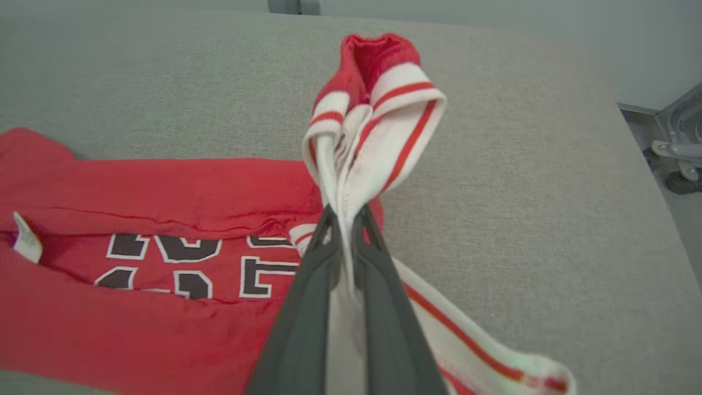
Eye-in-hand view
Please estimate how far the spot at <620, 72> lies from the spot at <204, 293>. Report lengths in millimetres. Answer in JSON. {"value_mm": 908}
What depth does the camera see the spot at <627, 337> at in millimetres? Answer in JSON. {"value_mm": 178}
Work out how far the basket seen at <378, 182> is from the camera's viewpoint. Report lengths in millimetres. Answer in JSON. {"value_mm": null}
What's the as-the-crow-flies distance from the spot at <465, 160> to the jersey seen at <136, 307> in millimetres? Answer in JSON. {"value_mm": 258}
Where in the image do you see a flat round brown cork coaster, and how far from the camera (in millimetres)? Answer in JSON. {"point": null, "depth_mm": null}
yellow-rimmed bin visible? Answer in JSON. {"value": false}
